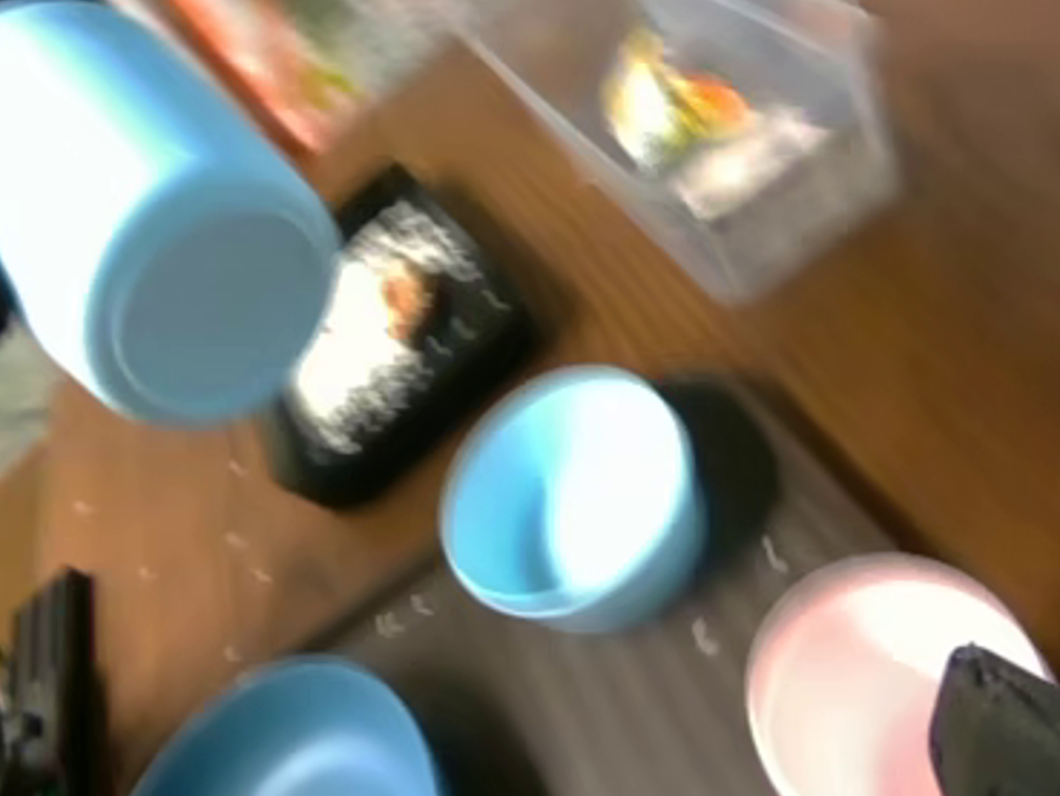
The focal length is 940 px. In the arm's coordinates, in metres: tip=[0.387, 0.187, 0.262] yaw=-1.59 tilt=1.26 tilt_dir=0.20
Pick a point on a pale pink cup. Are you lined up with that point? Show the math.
Pale pink cup: pixel (866, 627)
Going straight down, the gripper lands: below the picture
Gap right in the picture ~ 0.009 m
Gap up in the picture ~ 0.102 m
Picture right, in the arm's axes = (cos(yaw), sin(yaw)) = (cos(-1.59), sin(-1.59)) = (-0.019, -1.000)
Picture up, in the arm's axes = (-sin(yaw), cos(yaw)) = (1.000, -0.019)
Move = gap right * picture right + gap up * picture up = 0.009 * (-0.019, -1.000) + 0.102 * (1.000, -0.019) = (0.102, -0.011) m
New position = tip + move = (0.387, 0.187) + (0.102, -0.011) = (0.489, 0.176) m
Length of the move = sqrt(0.102**2 + (-0.011)**2) = 0.103 m
Lined up (within 0.02 m)? 0.103 >= 0.02, so no
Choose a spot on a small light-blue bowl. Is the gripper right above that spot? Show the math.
Small light-blue bowl: pixel (573, 501)
Going straight down, the gripper lands: below the picture
Gap right in the picture ~ -0.117 m
Gap up in the picture ~ 0.243 m
Picture right, in the arm's axes = (cos(yaw), sin(yaw)) = (cos(-1.59), sin(-1.59)) = (-0.019, -1.000)
Picture up, in the arm's axes = (-sin(yaw), cos(yaw)) = (1.000, -0.019)
Move = gap right * picture right + gap up * picture up = -0.117 * (-0.019, -1.000) + 0.243 * (1.000, -0.019) = (0.245, 0.112) m
New position = tip + move = (0.387, 0.187) + (0.245, 0.112) = (0.632, 0.299) m
Length of the move = sqrt(0.245**2 + 0.112**2) = 0.269 m
Lined up (within 0.02 m)? 0.269 >= 0.02, so no
